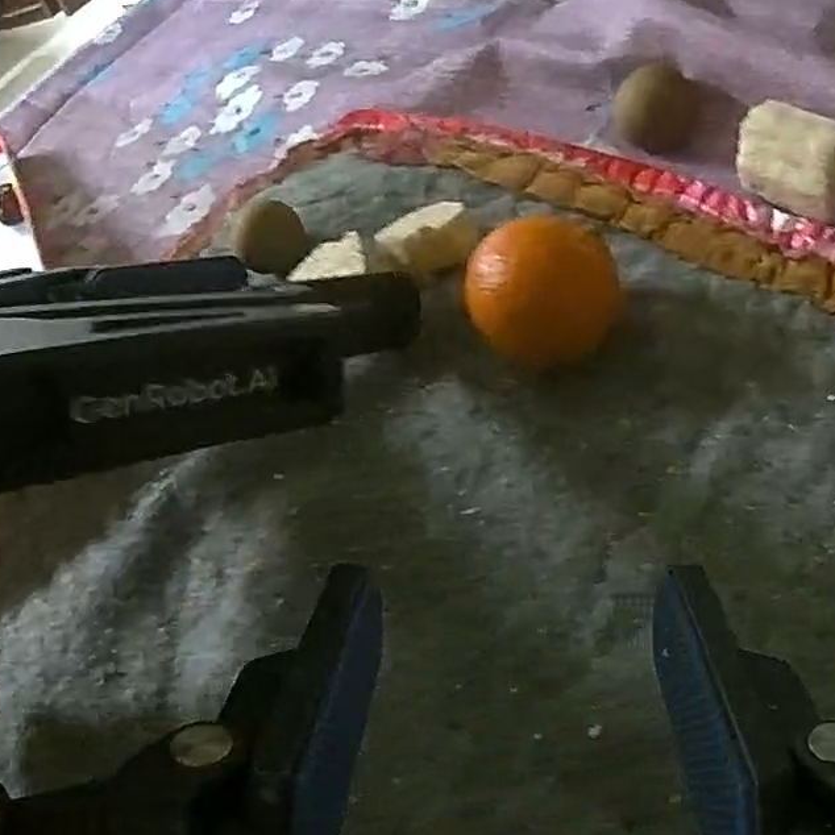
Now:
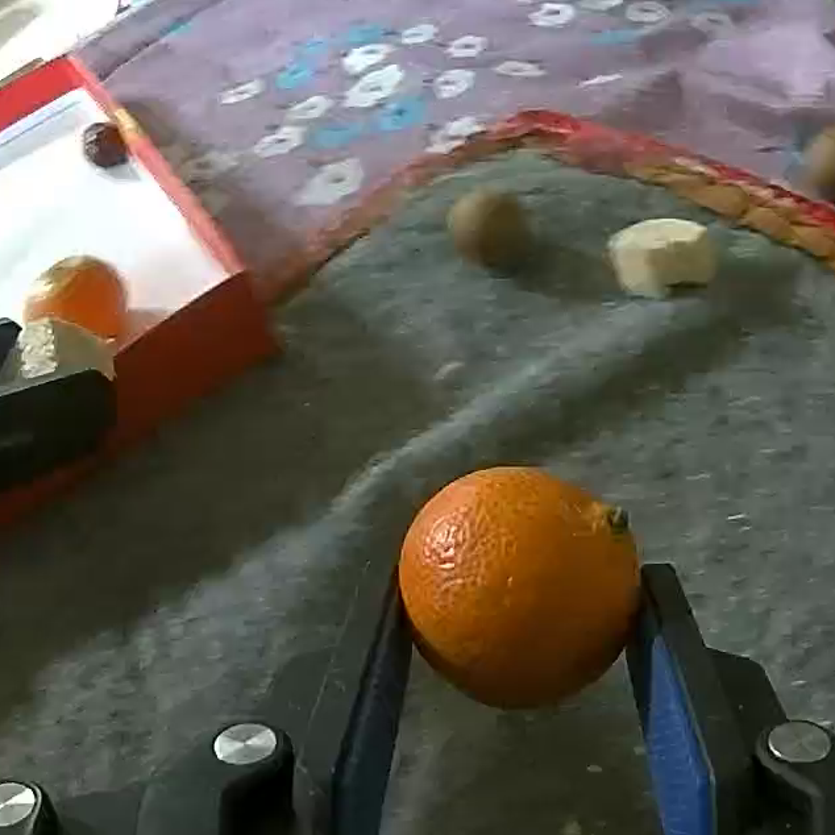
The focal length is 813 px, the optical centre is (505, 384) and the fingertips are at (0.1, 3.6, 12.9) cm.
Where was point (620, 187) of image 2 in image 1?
[414, 176]
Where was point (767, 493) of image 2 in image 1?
[508, 482]
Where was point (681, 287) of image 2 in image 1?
[443, 273]
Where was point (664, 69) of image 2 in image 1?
[487, 43]
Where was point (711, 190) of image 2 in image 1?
[502, 163]
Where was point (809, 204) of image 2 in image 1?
[606, 160]
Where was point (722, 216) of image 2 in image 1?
[507, 189]
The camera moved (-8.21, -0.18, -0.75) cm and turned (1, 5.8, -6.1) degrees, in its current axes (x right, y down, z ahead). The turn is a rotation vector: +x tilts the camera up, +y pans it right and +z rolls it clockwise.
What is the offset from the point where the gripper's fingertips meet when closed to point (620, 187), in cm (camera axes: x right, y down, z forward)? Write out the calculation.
Same point in image 1: (414, 176)
Lens distortion: small
Corrected for the turn = (414, 176) rotated by (-1, -5.8, 6.1) degrees = (352, 175)
Shift in x = 352 − 620 = -268 px
Pixels from centre = 352 − 505 = -153 px
Depth = (focal length × move right − pixels from centre × move ahead) ÷ shift = (813 × (-8.21) − (-153) × (-0.75)) ÷ (-268) = (-6674.73 − 114.75) ÷ (-268) = -6789.48 ÷ (-268) = 25.3 cm
Right of the camera ≈ 3.7 cm
Down from the camera ≈ -6.3 cm
Offset = (right, down, depth) − fingertips = (3.7, -6.3, 25.3) − (0.1, 3.6, 12.9) = (3.6, -9.9, 12.4) cm
Would the fingertips close on that exact spot? no
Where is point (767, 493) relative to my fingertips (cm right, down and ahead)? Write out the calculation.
Same point in image 1: (508, 482)
Lens distortion: small
Corrected for the turn = (508, 482) rotated by (-1, -5.8, 6.1) degrees = (414, 492)
Shift in x = 414 − 767 = -353 px
Pixels from centre = 414 − 505 = -91 px
Depth = (focal length × move right − pixels from centre × move ahead) ÷ shift = (813 × (-8.21) − (-91) × (-0.75)) ÷ (-353) = (-6674.73 − 68.25) ÷ (-353) = -6742.98 ÷ (-353) = 19.1 cm
Right of the camera ≈ 6.4 cm
Down from the camera ≈ 2.7 cm
Offset = (right, down, depth) − fingertips = (6.4, 2.7, 19.1) − (0.1, 3.6, 12.9) = (6.3, -0.9, 6.2) cm
Would the fingertips close on that exact spot? no
